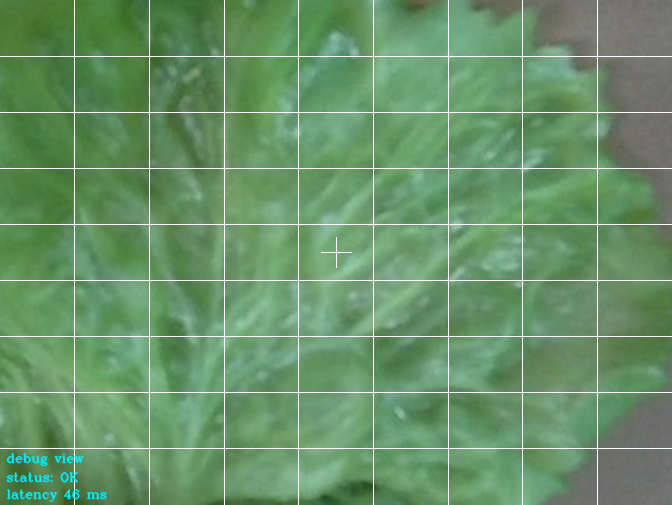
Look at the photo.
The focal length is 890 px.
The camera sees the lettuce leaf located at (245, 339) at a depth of 12.0cm.
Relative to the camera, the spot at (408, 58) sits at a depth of 10.9cm.
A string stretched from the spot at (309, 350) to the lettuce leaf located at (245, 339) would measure 0.9cm.
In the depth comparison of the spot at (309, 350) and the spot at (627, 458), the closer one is the spot at (309, 350).
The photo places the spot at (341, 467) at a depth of 12.3cm.
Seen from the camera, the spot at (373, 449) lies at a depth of 12.5cm.
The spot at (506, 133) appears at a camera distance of 11.7cm.
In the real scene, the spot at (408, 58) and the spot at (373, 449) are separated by 5.3cm, point to point.
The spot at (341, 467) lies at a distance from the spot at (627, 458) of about 5.8cm.
